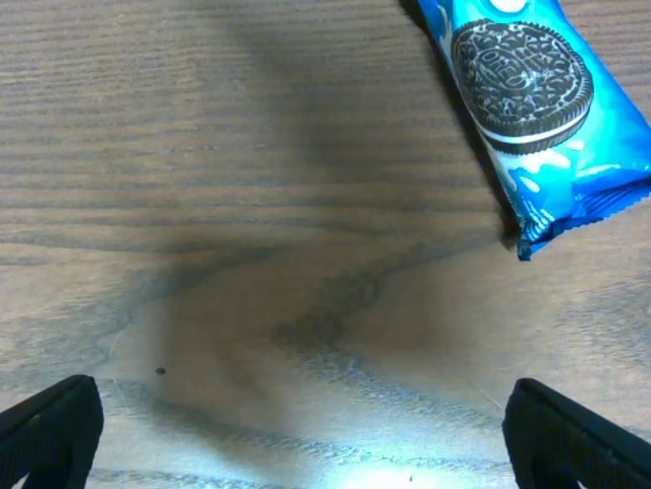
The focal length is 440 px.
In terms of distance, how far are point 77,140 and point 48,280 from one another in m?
0.056

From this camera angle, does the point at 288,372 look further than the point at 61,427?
Yes

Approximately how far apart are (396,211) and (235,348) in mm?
78

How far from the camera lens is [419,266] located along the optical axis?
0.164 m

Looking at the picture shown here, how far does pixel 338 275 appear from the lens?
16.3cm

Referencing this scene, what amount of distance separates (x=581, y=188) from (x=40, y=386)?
7.71 inches

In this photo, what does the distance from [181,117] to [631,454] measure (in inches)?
6.57

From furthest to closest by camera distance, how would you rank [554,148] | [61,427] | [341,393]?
[341,393] → [554,148] → [61,427]

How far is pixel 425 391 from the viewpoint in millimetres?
158

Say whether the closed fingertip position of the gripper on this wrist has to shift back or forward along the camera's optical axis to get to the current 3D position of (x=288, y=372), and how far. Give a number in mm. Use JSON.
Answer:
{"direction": "forward", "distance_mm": 63}

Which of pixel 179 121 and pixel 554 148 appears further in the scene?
pixel 179 121

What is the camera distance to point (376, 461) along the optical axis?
155 millimetres

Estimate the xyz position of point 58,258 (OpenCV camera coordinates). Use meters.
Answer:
(-0.102, 0.005, 0.162)

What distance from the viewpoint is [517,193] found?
0.479ft

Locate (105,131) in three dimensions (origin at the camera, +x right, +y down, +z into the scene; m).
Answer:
(-0.088, -0.045, 0.170)

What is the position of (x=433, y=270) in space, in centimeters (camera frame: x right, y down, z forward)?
(3.9, 1.0, 16.4)

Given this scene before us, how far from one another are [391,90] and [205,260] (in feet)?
0.319

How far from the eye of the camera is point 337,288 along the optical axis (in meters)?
0.163

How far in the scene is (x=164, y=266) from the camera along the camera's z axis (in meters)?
0.163

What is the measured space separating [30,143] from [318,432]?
158 millimetres

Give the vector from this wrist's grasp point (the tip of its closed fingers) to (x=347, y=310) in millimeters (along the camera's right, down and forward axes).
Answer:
(14, -10, 67)

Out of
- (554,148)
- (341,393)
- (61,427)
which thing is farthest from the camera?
(341,393)

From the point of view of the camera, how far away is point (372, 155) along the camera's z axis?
170 millimetres

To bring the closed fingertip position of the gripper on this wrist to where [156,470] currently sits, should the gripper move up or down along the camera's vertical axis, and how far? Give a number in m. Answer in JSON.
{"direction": "down", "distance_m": 0.047}

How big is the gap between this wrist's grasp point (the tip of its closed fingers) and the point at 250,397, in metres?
0.068

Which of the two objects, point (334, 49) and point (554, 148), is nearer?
point (554, 148)

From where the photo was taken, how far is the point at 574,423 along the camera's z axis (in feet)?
0.245
